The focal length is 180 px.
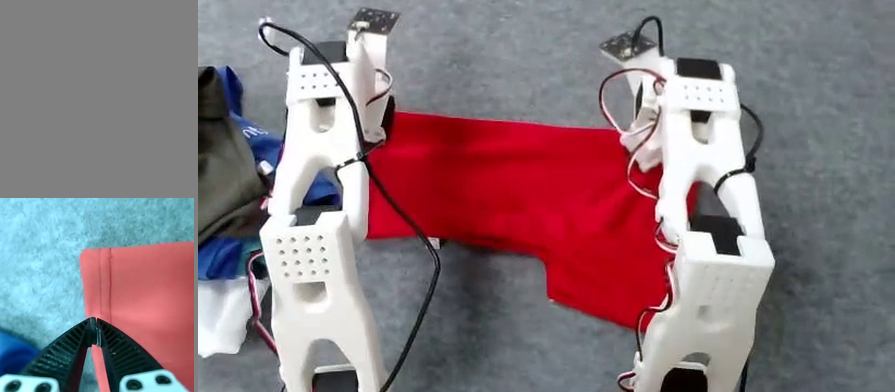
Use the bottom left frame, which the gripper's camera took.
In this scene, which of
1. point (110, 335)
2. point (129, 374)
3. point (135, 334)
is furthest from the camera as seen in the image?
point (135, 334)

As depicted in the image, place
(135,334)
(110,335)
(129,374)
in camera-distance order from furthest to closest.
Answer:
(135,334) → (110,335) → (129,374)

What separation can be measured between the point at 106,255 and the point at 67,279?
0.03 metres

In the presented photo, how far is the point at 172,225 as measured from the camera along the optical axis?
112mm

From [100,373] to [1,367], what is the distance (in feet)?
0.25

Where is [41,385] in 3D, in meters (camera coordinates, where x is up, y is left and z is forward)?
(-0.035, 0.021, 0.072)

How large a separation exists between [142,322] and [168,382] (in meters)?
0.06

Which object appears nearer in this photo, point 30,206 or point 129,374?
point 129,374

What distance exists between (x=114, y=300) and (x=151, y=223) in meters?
0.06

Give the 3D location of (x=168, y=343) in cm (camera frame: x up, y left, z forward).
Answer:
(-3.7, -5.4, 13.7)

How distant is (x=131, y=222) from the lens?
0.368 feet

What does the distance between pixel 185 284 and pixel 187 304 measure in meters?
0.01

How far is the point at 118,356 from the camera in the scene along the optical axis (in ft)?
0.30

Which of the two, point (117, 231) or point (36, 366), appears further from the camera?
point (117, 231)

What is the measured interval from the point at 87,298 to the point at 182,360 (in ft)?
0.29

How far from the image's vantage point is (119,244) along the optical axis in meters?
0.12

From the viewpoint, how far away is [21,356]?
135 millimetres

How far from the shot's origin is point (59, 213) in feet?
0.37

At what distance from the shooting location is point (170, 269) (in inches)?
4.68

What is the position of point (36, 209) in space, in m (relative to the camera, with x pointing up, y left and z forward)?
(0.052, 0.036, 0.111)

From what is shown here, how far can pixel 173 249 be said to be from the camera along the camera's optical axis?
0.12 meters

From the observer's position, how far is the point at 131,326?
134mm
